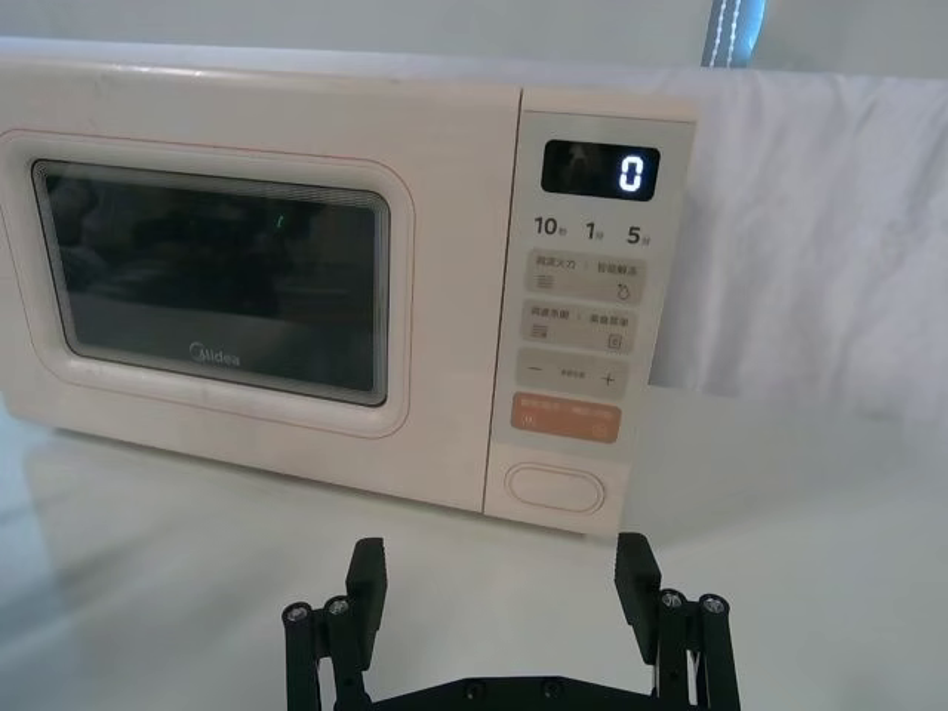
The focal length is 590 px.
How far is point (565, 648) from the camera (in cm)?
28.7
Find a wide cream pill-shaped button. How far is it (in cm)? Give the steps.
Location: (556, 486)
Edges: (506, 480), (603, 495)
Size in the image = √((603 - 506)² + (495 - 480)²) = 98 px
Real size ≈ 5.6 cm
Depth = focal length × real size / size in the image = 590 × 5.6 / 98 = 33.7 cm
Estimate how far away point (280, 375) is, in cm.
35.9
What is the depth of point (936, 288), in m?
0.568
